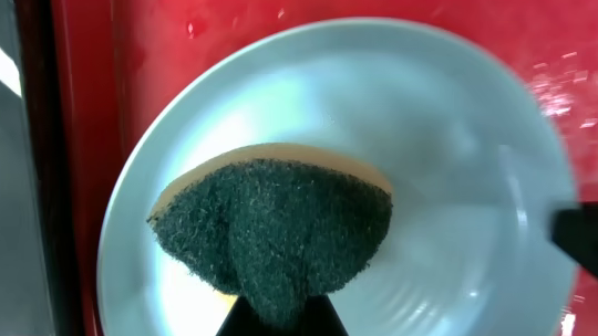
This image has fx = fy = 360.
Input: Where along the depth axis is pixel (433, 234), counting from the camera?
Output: 16.2 cm.
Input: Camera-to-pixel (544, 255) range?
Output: 16.4 cm.
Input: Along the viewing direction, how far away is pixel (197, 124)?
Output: 13.1 cm.
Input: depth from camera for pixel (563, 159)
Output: 16.1 cm.
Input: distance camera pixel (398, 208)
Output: 15.7 cm.
